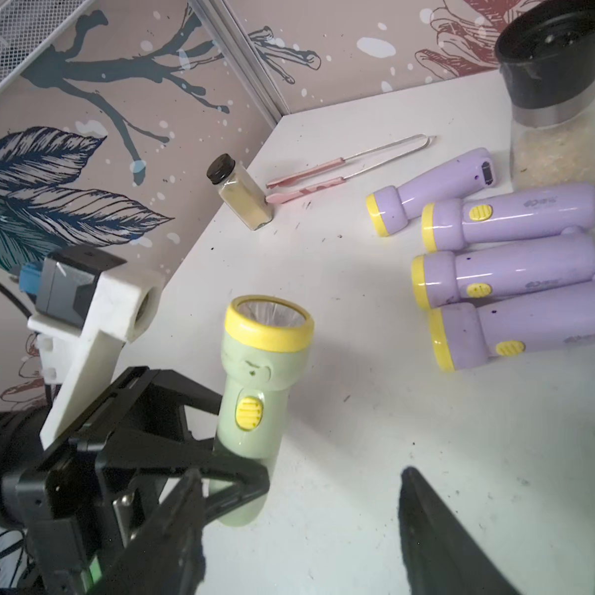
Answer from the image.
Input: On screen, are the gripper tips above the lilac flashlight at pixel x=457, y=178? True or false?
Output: False
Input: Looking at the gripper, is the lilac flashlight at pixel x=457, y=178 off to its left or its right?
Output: Right
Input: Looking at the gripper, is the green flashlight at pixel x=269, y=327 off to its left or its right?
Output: Left
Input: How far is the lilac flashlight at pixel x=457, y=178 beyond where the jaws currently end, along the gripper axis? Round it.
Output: 27 centimetres
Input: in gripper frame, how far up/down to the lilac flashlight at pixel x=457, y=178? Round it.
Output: 4 centimetres up
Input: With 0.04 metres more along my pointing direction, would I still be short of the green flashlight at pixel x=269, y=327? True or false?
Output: True
